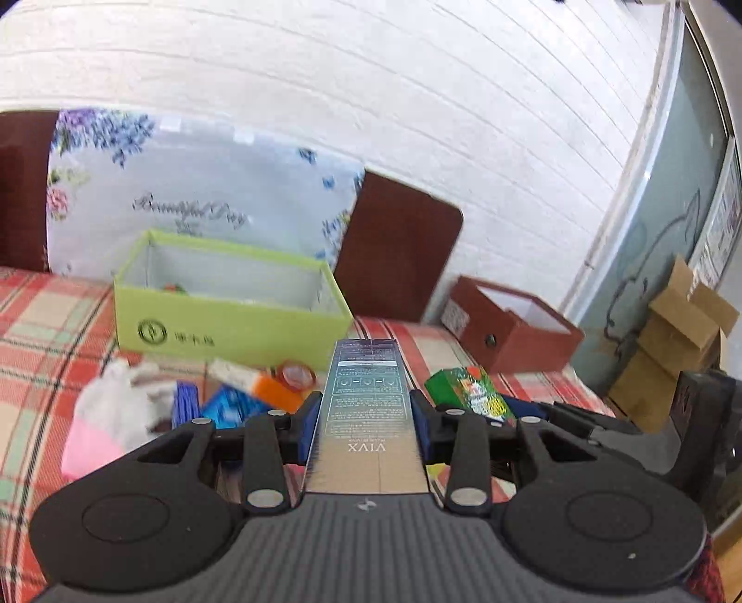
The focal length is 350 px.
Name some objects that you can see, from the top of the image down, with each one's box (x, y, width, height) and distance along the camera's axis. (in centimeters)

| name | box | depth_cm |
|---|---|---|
| white floral banner | [47, 109, 317, 171] | 35.4 |
| brown chair | [335, 172, 128, 150] | 57.1 |
| light green box | [114, 231, 238, 140] | 32.1 |
| dark red box | [441, 276, 143, 97] | 55.2 |
| red round tape roll | [275, 361, 42, 32] | 39.4 |
| blue package | [171, 381, 30, 48] | 23.3 |
| blue package | [201, 385, 71, 44] | 27.1 |

